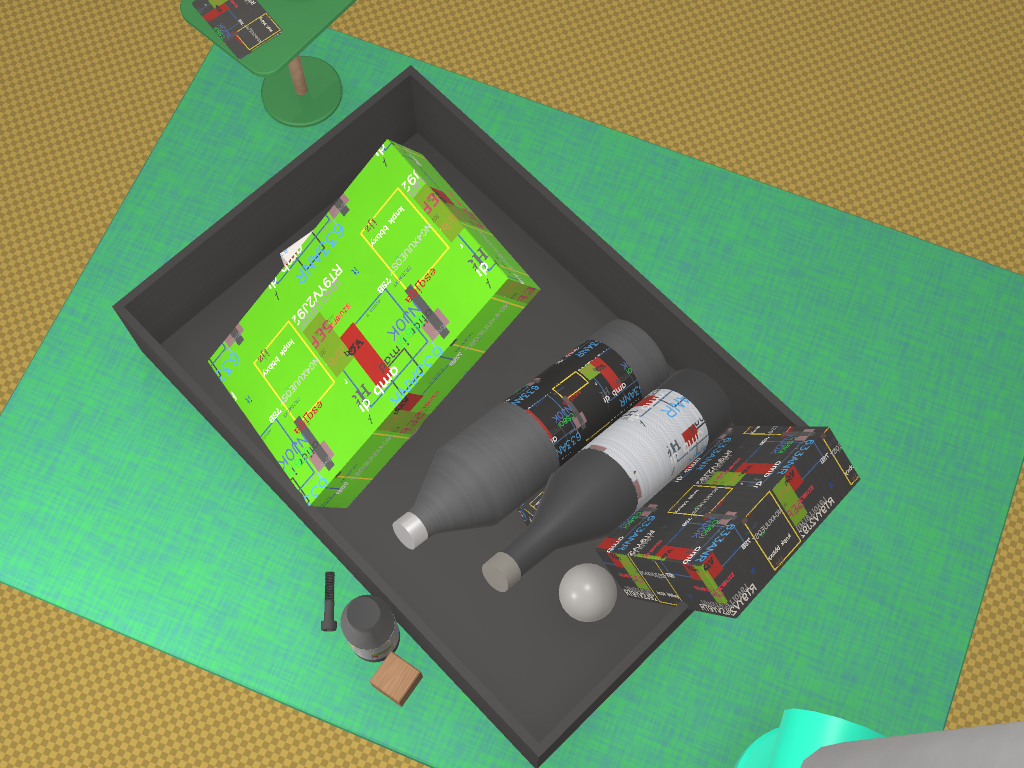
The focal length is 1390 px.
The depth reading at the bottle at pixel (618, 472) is 1.2 metres.
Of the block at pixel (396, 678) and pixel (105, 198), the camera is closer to the block at pixel (396, 678).
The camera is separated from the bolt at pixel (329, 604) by 1.4 metres.
